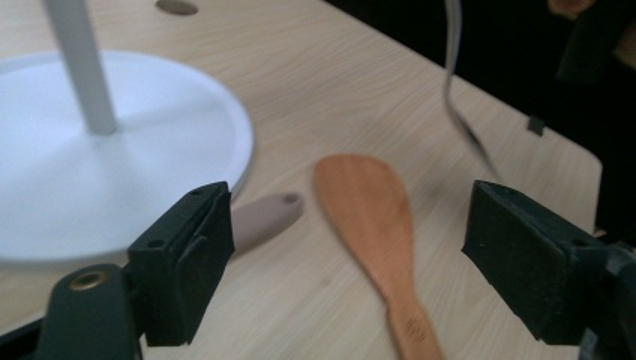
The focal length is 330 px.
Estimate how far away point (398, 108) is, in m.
0.367
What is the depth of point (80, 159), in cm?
20.5
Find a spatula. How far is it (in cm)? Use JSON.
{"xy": [363, 198], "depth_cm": 24.6}
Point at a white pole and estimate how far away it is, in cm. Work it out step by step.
Location: (74, 21)
Endpoints: (68, 70), (99, 59)
Size in pixels = √((99 − 68)² + (70 − 59)²) = 33 px
Actual size ≈ 1.8 cm
Distance = focal length × actual size ÷ size in pixels = 330 × 1.8 ÷ 33 = 18.0 cm
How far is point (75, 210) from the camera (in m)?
0.181
